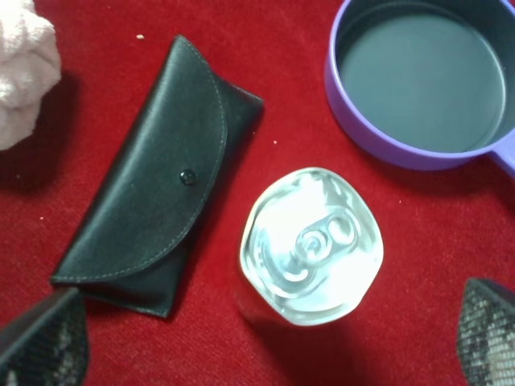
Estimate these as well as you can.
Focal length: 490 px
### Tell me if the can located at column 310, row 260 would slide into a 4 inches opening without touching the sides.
Yes

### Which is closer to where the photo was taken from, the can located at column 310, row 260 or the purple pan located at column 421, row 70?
can

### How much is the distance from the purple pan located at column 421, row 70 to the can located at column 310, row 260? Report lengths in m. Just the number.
0.250

